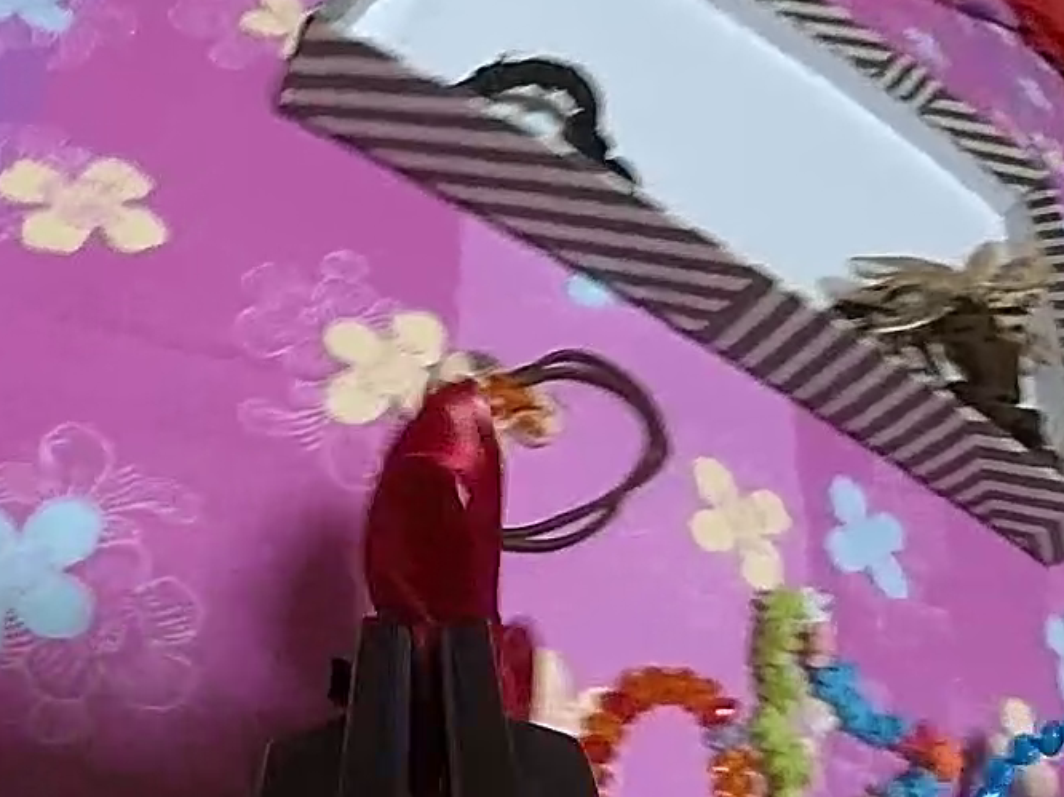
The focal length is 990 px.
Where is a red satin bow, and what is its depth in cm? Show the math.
Location: (440, 492)
Endpoints: (364, 571), (501, 547)
Span in the image = √((501 − 364)² + (571 − 547)²) = 139 px
True span ≈ 2.0 cm
Distance = focal length × true span ÷ span in the image = 990 × 2.0 ÷ 139 = 14.2 cm
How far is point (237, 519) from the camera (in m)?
0.213
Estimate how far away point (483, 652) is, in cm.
11.4
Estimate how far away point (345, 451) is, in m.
0.233
